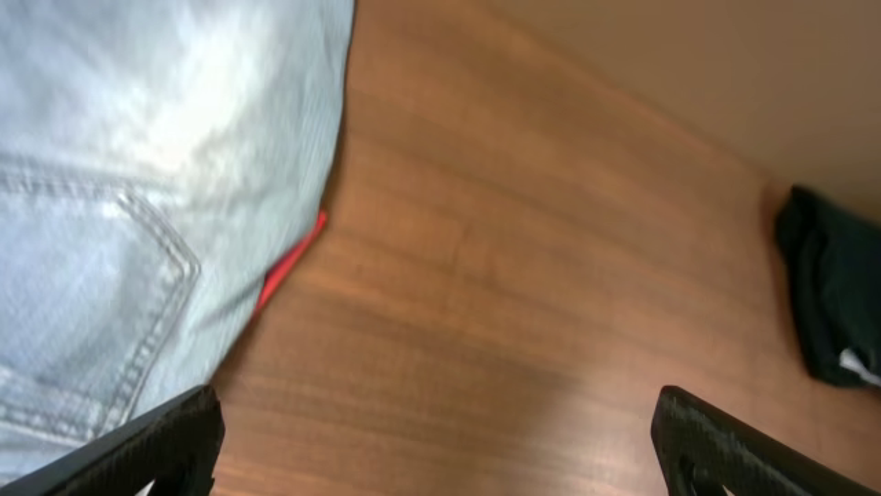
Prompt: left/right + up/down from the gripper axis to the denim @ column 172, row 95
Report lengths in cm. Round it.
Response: left by 18 centimeters, then up by 3 centimeters

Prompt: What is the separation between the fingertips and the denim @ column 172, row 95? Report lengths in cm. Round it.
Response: roughly 30 centimeters

